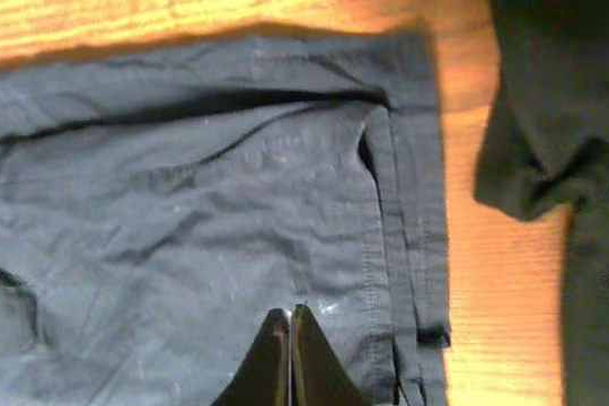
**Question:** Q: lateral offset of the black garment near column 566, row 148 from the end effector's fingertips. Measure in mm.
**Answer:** Estimate: 126 mm right.

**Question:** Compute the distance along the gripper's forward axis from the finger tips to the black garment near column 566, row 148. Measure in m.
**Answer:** About 0.088 m, forward only.

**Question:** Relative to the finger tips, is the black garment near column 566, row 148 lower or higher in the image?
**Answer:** In the image, the black garment near column 566, row 148 appears higher than the finger tips.

